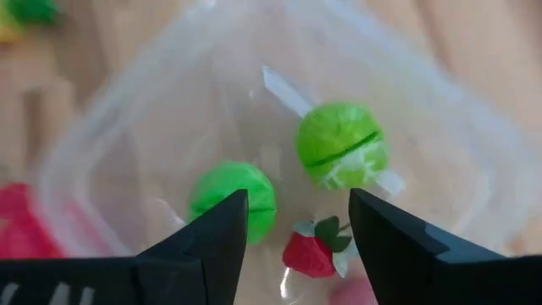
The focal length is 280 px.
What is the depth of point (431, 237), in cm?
6.5
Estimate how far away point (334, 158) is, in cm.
14.4
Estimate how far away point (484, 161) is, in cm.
17.6
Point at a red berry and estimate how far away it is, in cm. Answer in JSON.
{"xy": [307, 255], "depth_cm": 15.3}
